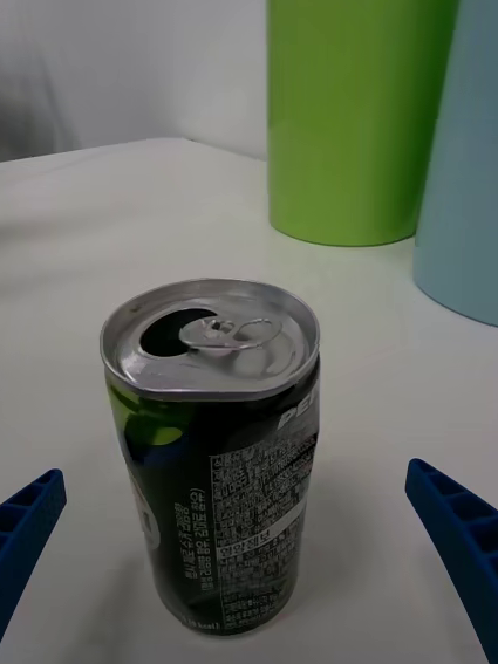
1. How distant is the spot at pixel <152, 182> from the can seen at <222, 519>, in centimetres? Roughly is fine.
Around 56 centimetres, point to point.
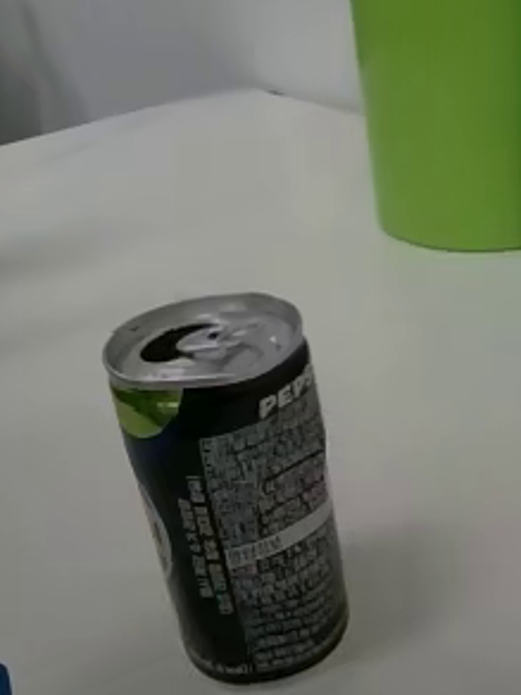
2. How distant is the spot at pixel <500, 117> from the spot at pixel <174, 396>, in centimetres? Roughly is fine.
Around 33 centimetres, point to point.
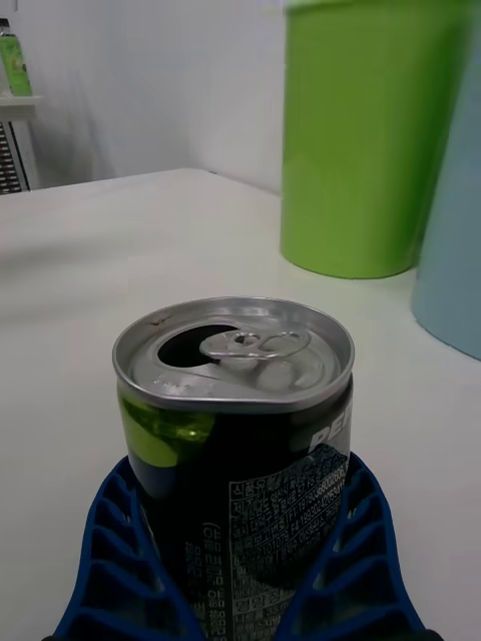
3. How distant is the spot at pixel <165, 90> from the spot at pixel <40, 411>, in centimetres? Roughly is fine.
Around 82 centimetres, point to point.
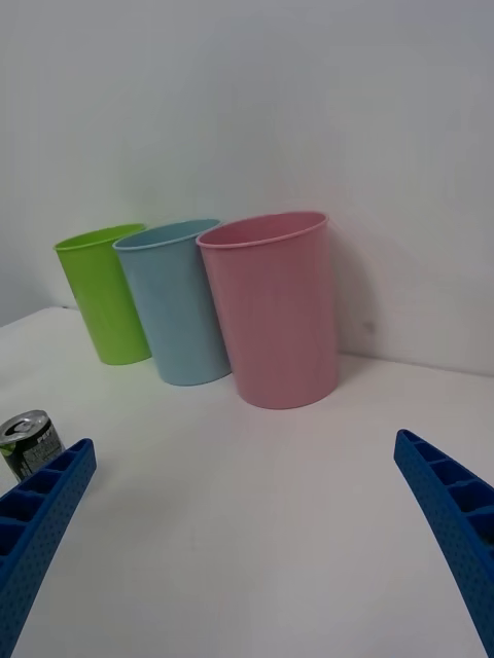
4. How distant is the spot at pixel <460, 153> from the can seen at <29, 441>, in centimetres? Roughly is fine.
Around 53 centimetres, point to point.
